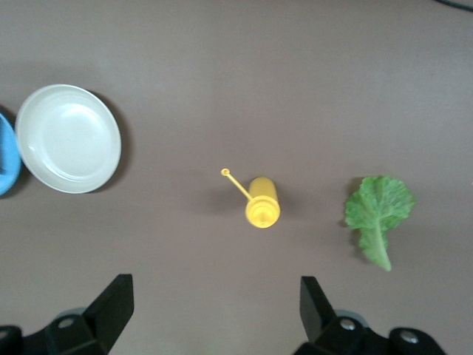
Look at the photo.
Prompt: Fingertips to the yellow squeeze bottle located at (261, 203), what's the distance?
Response: Around 23.8 centimetres.

